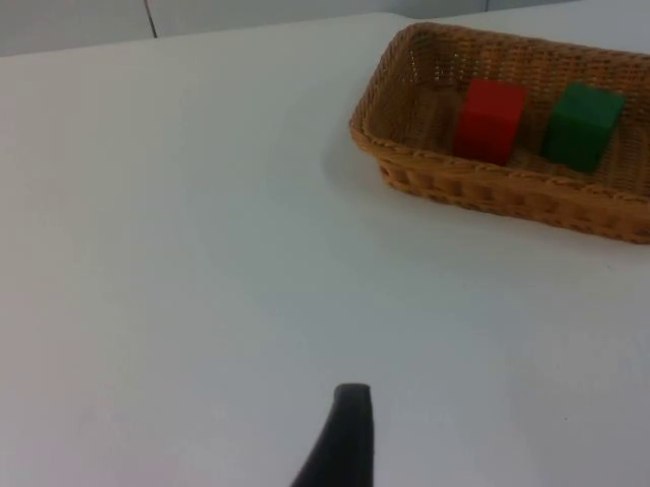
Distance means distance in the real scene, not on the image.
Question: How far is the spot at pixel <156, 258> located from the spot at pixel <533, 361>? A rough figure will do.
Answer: About 0.30 metres

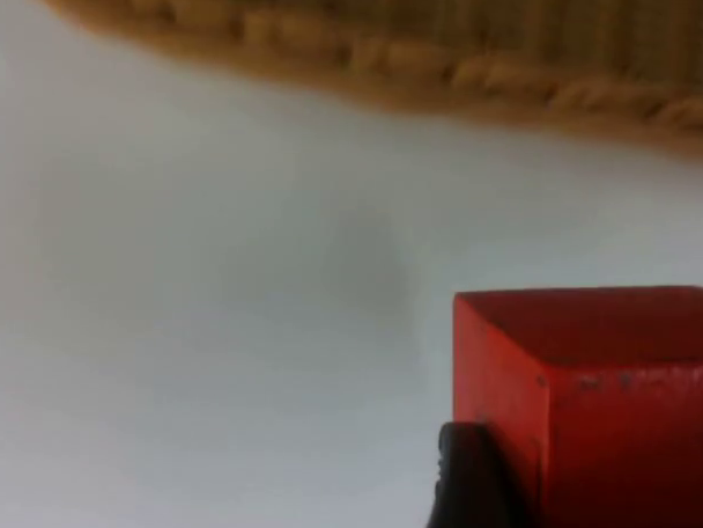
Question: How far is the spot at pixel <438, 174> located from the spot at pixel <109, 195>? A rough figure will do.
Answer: About 0.10 metres

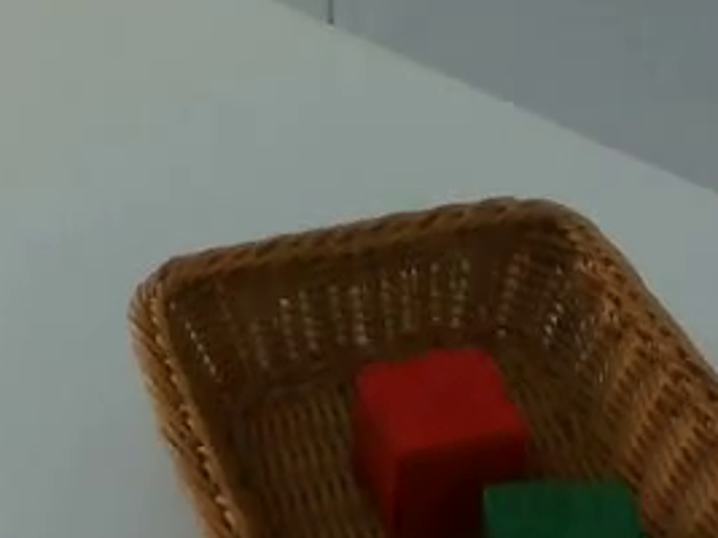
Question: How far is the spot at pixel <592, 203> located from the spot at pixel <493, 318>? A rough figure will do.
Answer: About 0.14 metres

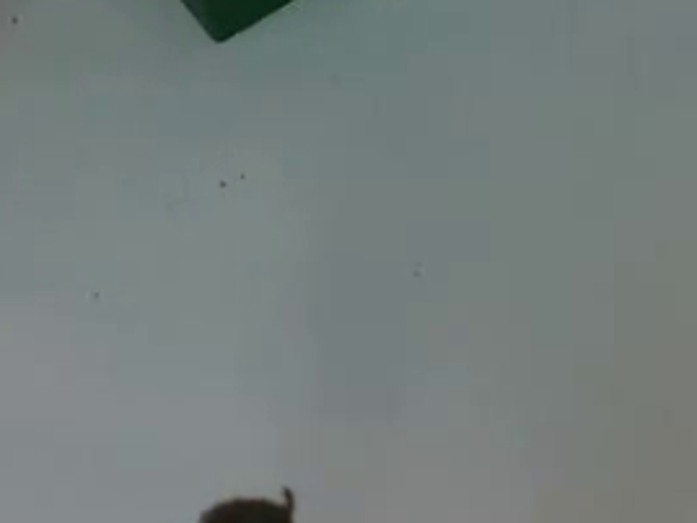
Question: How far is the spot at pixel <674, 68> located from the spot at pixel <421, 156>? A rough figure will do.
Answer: About 0.08 metres

